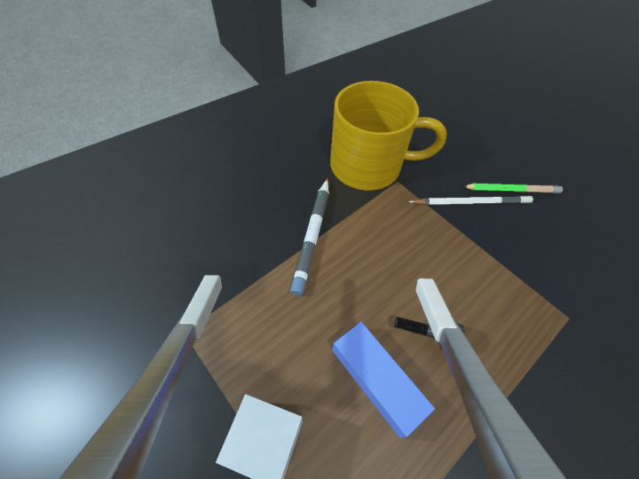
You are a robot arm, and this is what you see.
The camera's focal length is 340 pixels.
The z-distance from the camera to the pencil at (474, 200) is 360 mm.
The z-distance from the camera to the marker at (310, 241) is 321 mm.
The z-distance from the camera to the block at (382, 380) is 248 mm.
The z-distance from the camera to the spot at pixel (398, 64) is 502 mm.
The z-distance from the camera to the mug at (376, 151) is 324 mm.
